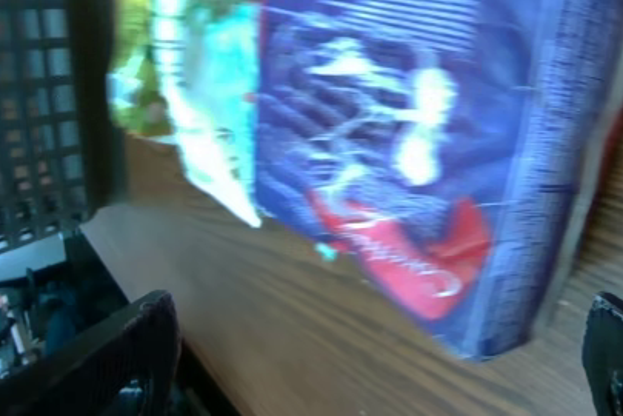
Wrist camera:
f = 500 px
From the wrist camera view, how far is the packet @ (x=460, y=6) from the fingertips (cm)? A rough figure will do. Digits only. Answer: 7
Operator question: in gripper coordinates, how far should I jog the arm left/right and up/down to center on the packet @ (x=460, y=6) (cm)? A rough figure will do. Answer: right by 2 and up by 5
